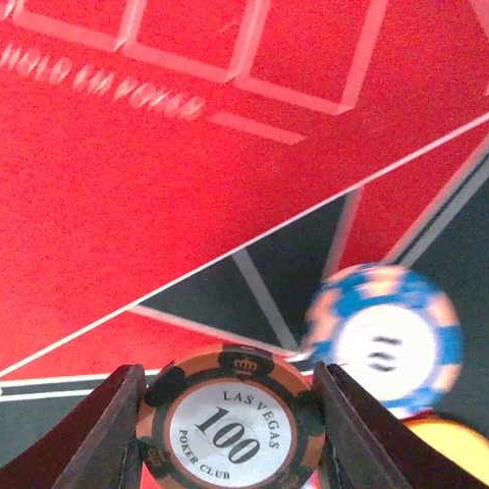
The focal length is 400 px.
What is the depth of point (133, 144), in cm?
12.8
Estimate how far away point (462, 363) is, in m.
0.13
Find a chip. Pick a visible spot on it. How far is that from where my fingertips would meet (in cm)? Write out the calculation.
Where the fingertips would meet: pixel (228, 387), depth ≈ 9.5 cm
Chip: pixel (229, 417), depth ≈ 7.8 cm
Ahead = object depth - fingertip depth = 7.8 - 9.5 = -1.7 cm
Right of the fingertips ≈ 0.0 cm
Down from the fingertips ≈ 0.0 cm
Total distance = √(ahead² + right² + down²) = √((-1.7)² + 0.0² + 0.0²) = 1.7 cm
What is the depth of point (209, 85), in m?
0.13
